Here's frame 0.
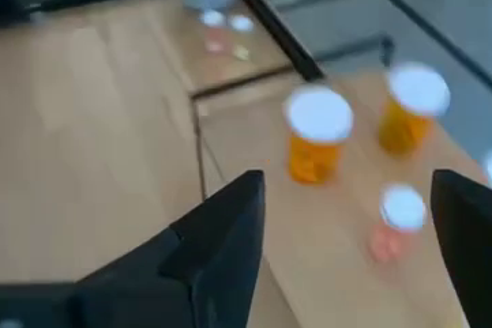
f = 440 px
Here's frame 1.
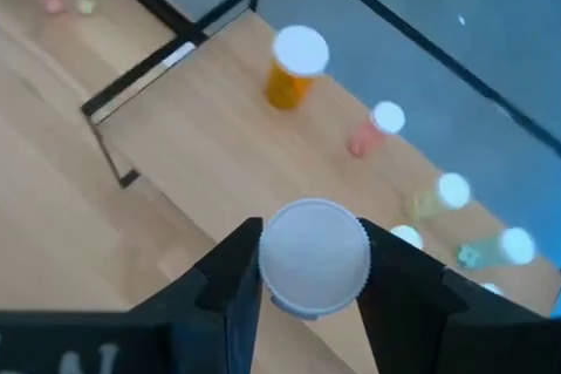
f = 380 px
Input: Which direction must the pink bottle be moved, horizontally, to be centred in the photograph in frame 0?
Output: left
